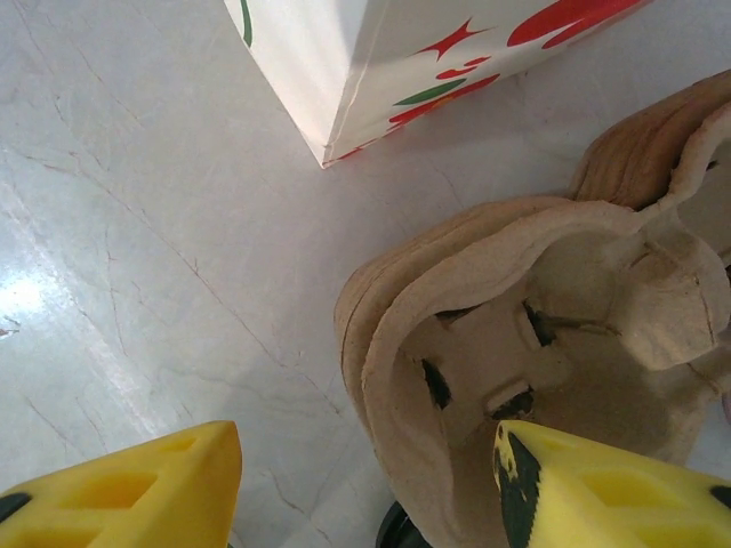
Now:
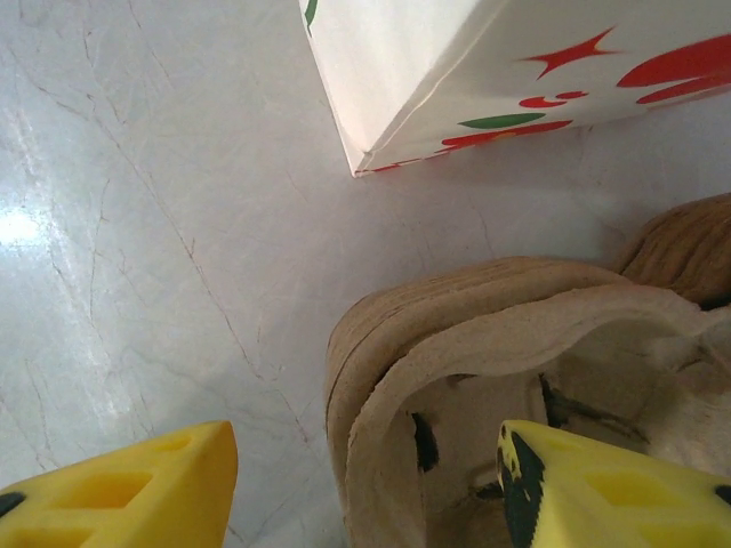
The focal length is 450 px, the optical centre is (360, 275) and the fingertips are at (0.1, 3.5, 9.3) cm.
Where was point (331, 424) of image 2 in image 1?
[348, 380]
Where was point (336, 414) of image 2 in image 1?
[350, 371]
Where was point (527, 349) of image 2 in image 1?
[492, 278]
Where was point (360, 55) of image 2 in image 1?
[294, 67]
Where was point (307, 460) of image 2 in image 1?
[343, 429]
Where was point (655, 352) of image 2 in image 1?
[607, 256]
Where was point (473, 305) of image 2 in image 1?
[442, 253]
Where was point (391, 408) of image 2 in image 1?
[390, 351]
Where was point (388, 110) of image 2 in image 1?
[329, 110]
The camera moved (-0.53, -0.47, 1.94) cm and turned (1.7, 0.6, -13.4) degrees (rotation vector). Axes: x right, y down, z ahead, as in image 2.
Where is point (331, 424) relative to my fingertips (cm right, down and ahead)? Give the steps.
Same point in image 1: (348, 380)
Lens distortion: small
With the camera's turn undone = (348, 380) rotated by (-1.7, -0.6, 13.4) degrees = (317, 388)
Parallax in y = 388 - 424 = -36 px
Pixels from centre = 388 - 275 = 113 px
Depth = (focal length * move down - pixels from centre * move ahead) / parallax = (450 * (-0.47) - 113 * 1.94) / (-36) = (-211.5 - 219.22) / (-36) = -430.72 / (-36) = 12.0 cm
Right of the camera = (x - centre x) * depth / focal length = (331 - 360) * 12.0 / 450 = -0.8 cm
Down from the camera = (y - centre y) * depth / focal length = (424 - 275) * 12.0 / 450 = 4.0 cm
Offset = (right, down, depth) - fingertips = (-0.8, 4.0, 12.0) - (0.1, 3.5, 9.3) = (-0.9, 0.5, 2.7) cm
Between the fingers? no
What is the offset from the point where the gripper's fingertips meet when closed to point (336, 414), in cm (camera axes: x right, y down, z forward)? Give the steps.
Same point in image 1: (350, 371)
Lens distortion: small
With the camera's turn undone = (350, 371) rotated by (-1.7, -0.6, 13.4) degrees = (322, 379)
Parallax in y = 379 - 414 = -35 px
Pixels from centre = 379 - 275 = 104 px
Depth = (focal length * move down - pixels from centre * move ahead) / parallax = (450 * (-0.47) - 104 * 1.94) / (-35) = (-211.5 - 201.76) / (-35) = -413.26 / (-35) = 11.8 cm
Right of the camera = (x - centre x) * depth / focal length = (336 - 360) * 11.8 / 450 = -0.6 cm
Down from the camera = (y - centre y) * depth / focal length = (414 - 275) * 11.8 / 450 = 3.6 cm
Offset = (right, down, depth) - fingertips = (-0.6, 3.6, 11.8) - (0.1, 3.5, 9.3) = (-0.7, 0.1, 2.5) cm
Between the fingers? no
